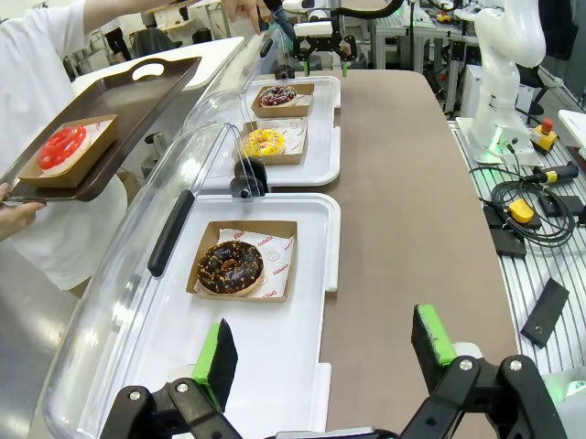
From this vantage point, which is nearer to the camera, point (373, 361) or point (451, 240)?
point (373, 361)

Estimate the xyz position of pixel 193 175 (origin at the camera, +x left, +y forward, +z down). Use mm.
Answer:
(107, 351, -53)

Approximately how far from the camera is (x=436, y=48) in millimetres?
2427

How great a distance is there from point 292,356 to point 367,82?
0.774m

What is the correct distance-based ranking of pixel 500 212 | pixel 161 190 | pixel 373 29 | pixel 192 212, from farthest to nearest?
pixel 373 29 → pixel 500 212 → pixel 192 212 → pixel 161 190

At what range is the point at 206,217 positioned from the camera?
55.0 centimetres

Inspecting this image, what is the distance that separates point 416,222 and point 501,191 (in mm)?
388

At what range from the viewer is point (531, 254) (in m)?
0.588

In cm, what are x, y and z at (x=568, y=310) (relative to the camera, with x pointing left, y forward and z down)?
(-55.3, 47.8, 17.4)

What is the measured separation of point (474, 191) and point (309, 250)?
0.326m

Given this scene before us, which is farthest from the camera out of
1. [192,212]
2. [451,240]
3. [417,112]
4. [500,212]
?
[417,112]

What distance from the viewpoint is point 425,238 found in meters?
0.485

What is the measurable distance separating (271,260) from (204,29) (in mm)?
4451

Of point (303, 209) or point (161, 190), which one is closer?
point (161, 190)

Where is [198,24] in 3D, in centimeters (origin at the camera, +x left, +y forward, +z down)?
(126.2, 381.5, -270.6)

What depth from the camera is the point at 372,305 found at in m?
0.424

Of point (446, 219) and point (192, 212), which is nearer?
point (446, 219)

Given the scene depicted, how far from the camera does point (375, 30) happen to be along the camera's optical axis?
2.010m

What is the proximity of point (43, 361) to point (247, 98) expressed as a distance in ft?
5.378

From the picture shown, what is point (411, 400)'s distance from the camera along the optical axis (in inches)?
13.03

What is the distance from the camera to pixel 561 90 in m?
2.602

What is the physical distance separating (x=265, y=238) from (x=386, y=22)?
225.3cm

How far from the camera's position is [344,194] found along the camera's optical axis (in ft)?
1.866
